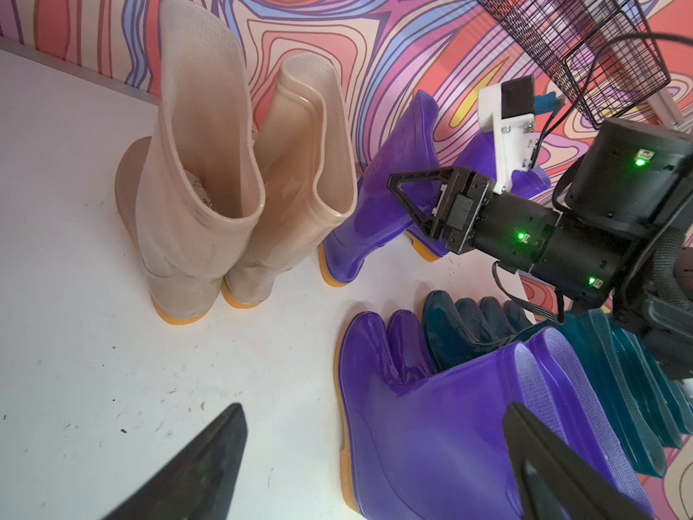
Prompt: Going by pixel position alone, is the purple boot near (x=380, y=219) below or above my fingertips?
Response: above

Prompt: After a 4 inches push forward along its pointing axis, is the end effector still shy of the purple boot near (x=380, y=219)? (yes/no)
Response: yes

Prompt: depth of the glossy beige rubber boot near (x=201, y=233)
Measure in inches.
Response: 6.6 inches

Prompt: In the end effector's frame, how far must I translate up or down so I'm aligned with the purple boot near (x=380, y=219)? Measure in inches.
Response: down 1.4 inches

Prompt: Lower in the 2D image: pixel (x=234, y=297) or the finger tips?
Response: the finger tips

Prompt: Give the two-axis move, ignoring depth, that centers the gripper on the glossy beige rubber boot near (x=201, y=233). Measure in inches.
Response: left 3.9 inches and up 0.9 inches

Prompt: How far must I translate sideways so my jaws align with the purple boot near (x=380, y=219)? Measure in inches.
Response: right 0.3 inches

